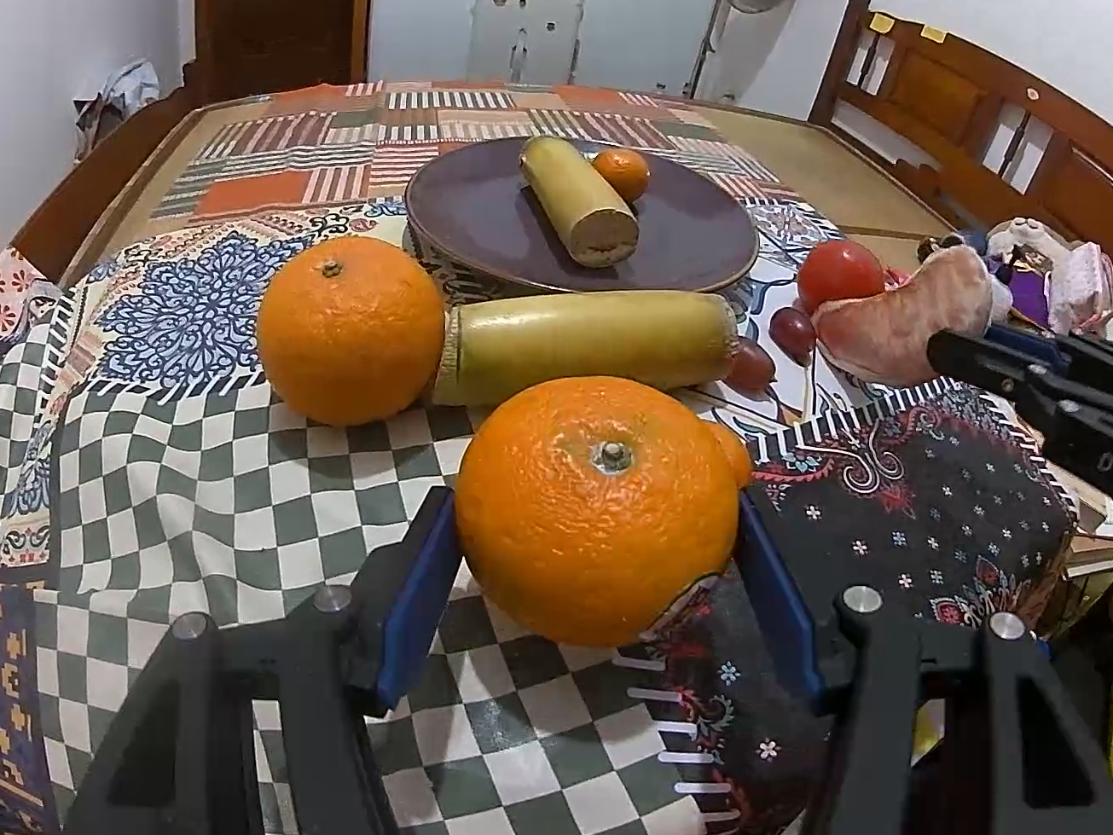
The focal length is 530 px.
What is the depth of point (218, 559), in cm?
11.5
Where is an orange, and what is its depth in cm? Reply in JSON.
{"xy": [596, 495], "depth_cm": 9.3}
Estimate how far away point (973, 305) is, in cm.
17.0
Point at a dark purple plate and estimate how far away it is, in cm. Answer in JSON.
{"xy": [468, 202], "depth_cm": 27.6}
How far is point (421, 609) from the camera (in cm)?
8.1
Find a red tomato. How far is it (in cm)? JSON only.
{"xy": [837, 271], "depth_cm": 24.5}
